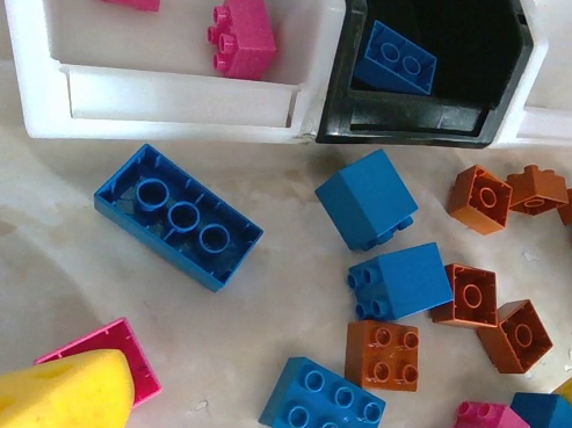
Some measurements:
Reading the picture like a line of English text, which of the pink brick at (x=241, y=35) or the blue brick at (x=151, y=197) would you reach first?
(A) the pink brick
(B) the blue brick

(B) the blue brick

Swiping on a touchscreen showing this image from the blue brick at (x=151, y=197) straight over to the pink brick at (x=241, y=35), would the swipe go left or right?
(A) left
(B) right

(B) right

